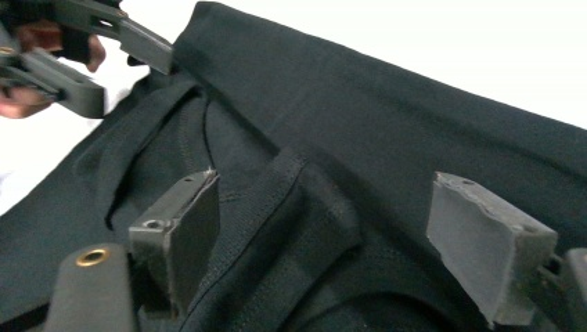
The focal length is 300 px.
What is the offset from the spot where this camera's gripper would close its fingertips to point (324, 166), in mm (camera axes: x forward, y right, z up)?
(50, 8, 6)

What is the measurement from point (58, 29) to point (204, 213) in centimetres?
23.0

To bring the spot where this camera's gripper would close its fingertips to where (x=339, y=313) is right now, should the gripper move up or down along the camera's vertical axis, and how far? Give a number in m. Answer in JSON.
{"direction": "down", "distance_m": 0.039}

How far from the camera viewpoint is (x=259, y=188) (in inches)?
5.92

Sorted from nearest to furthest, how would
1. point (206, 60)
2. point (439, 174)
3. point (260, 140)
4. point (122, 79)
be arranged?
1. point (439, 174)
2. point (260, 140)
3. point (206, 60)
4. point (122, 79)

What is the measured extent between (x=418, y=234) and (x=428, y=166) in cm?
4.3

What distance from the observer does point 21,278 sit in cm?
22.2

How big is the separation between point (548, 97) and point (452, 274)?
0.105m

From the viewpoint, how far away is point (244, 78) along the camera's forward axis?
0.744ft

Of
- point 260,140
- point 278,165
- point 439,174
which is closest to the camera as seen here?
point 439,174

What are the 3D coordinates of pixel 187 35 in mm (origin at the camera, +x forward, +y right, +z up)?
(290, -102, 127)

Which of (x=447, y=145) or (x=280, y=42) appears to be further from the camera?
(x=280, y=42)

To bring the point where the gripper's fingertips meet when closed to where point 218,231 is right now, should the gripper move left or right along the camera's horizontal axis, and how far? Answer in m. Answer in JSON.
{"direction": "left", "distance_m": 0.033}

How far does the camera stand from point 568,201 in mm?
115

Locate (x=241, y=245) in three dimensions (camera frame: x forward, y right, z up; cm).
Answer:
(11.8, -2.0, -3.1)

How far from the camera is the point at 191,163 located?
190 millimetres

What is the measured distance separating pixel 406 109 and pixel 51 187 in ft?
0.963

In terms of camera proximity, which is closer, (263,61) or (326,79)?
(326,79)

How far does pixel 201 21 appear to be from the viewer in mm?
288

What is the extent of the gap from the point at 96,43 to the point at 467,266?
0.281 meters

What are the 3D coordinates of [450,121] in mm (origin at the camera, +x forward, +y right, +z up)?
(146, 77, 22)

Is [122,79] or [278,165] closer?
[278,165]

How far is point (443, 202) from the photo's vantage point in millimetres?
90

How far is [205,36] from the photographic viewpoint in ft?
0.904

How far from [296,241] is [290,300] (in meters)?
0.022

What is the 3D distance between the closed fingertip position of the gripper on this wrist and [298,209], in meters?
0.018

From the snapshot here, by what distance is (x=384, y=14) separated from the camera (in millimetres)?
205
